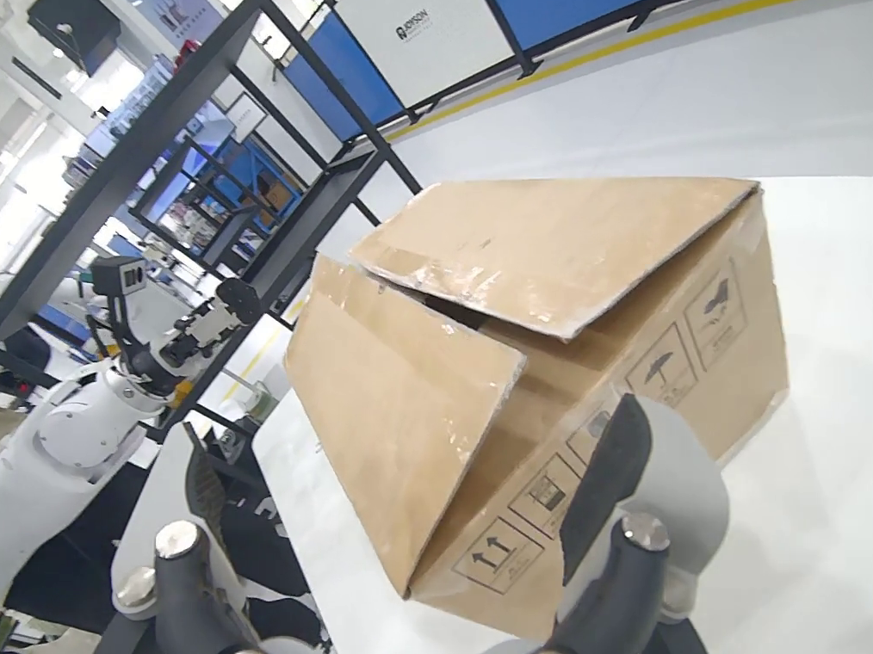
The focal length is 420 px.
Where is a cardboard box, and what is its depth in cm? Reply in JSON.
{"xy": [460, 379], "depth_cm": 19.4}
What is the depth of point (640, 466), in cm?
8.1
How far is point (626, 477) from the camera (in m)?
0.08
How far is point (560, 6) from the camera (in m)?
2.21
